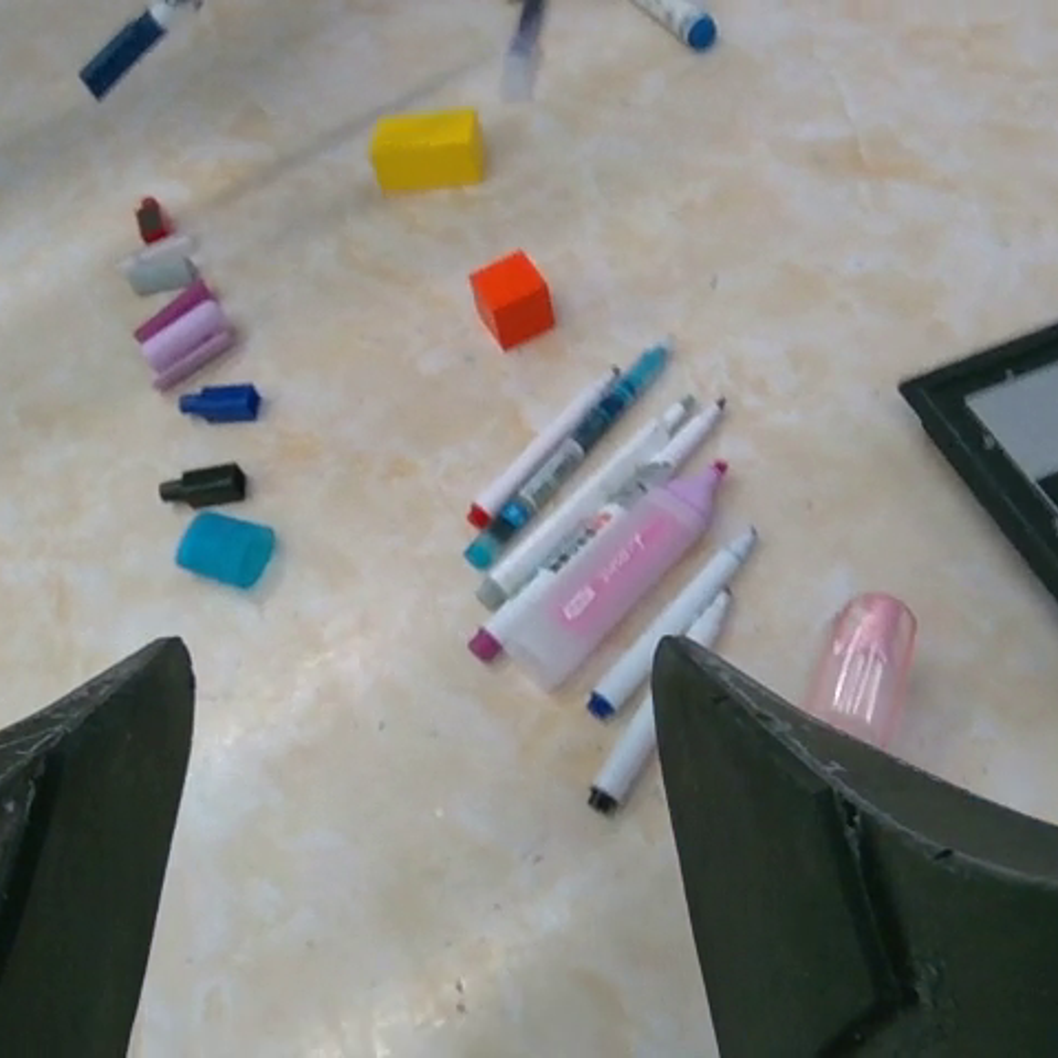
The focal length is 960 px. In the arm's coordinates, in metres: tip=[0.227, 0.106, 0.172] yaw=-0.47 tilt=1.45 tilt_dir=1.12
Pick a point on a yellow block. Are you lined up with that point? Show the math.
Yellow block: at (424, 144)
Spot straight below the gripper: (526, 901)
Error right in the image ~ -0.027 m
Error up in the image ~ 0.329 m
Image right, in the arm's axes = (cos(yaw), sin(yaw)) = (cos(-0.47), sin(-0.47)) = (0.892, -0.453)
Image up, in the arm's axes = (-sin(yaw), cos(yaw)) = (0.453, 0.892)
Move = error right * image right + error up * image up = -0.027 * (0.892, -0.453) + 0.329 * (0.453, 0.892) = (0.125, 0.306) m
Goal = tip + move = (0.227, 0.106) + (0.125, 0.306) = (0.352, 0.412) m
Distance to move = sqrt(0.125**2 + 0.306**2) = 0.331 m
Lined up (within 0.02 m)? 0.331 >= 0.02, so no
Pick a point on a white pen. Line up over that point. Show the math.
White pen: at (697, 594)
Spot straight below the gripper: (526, 901)
Error right in the image ~ 0.062 m
Error up in the image ~ 0.091 m
Image right, in the arm's axes = (cos(yaw), sin(yaw)) = (cos(-0.47), sin(-0.47)) = (0.892, -0.453)
Image up, in the arm's axes = (-sin(yaw), cos(yaw)) = (0.453, 0.892)
Move = error right * image right + error up * image up = 0.062 * (0.892, -0.453) + 0.091 * (0.453, 0.892) = (0.097, 0.053) m
Goal = tip + move = (0.227, 0.106) + (0.097, 0.053) = (0.324, 0.159) m
Distance to move = sqrt(0.097**2 + 0.053**2) = 0.111 m
Lined up to begin with (within 0.02 m)? 0.111 >= 0.02, so no
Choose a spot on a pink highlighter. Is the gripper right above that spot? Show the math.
Pink highlighter: at (624, 560)
Spot straight below the gripper: (526, 901)
Error right in the image ~ 0.040 m
Error up in the image ~ 0.104 m
Image right, in the arm's axes = (cos(yaw), sin(yaw)) = (cos(-0.47), sin(-0.47)) = (0.892, -0.453)
Image up, in the arm's axes = (-sin(yaw), cos(yaw)) = (0.453, 0.892)
Move = error right * image right + error up * image up = 0.040 * (0.892, -0.453) + 0.104 * (0.453, 0.892) = (0.083, 0.075) m
Goal = tip + move = (0.227, 0.106) + (0.083, 0.075) = (0.310, 0.181) m
Distance to move = sqrt(0.083**2 + 0.075**2) = 0.112 m
Lined up (within 0.02 m)? 0.112 >= 0.02, so no
